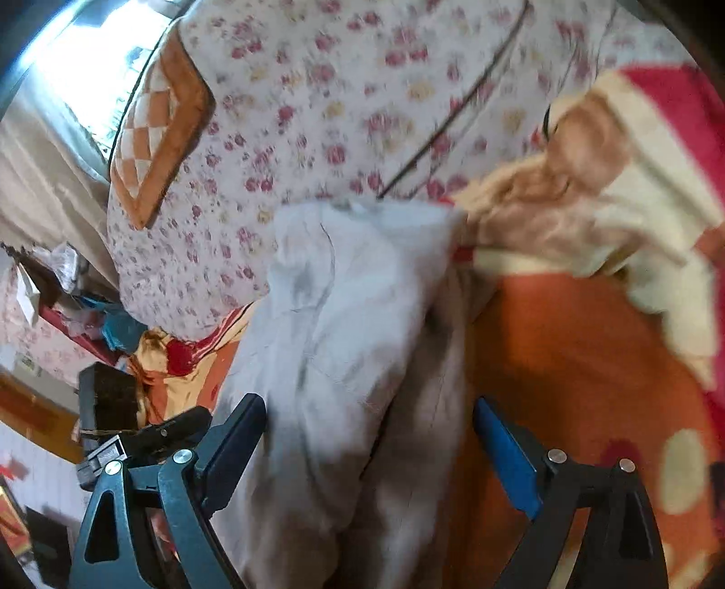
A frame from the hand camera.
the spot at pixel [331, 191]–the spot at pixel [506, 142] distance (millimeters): 209
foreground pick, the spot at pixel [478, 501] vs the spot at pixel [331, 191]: spot at pixel [478, 501]
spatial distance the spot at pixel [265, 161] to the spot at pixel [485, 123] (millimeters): 286
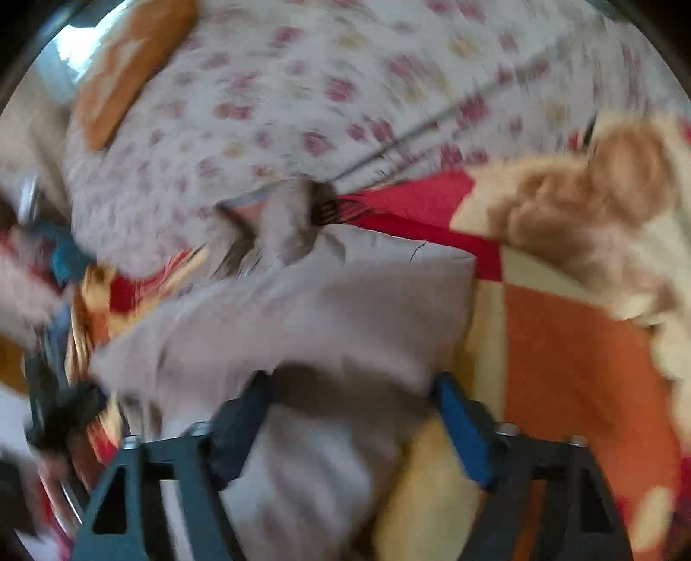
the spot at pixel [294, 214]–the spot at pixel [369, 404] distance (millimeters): 168
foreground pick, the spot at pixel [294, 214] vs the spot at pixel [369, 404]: spot at pixel [369, 404]
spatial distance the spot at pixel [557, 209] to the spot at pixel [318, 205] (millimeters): 213
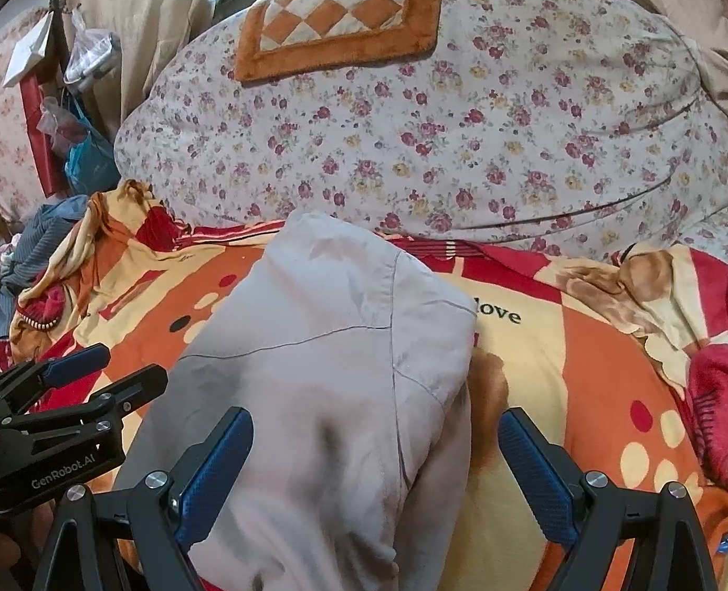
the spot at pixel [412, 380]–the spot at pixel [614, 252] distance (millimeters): 436
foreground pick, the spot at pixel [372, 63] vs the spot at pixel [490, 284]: spot at pixel [490, 284]
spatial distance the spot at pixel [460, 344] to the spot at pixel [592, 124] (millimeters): 478
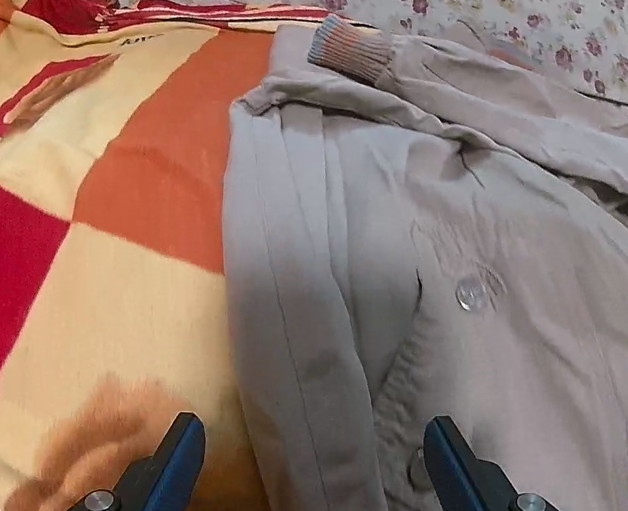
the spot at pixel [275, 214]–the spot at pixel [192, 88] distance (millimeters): 166
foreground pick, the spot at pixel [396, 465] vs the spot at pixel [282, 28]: spot at pixel [396, 465]
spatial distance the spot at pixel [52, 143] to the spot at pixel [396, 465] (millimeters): 254
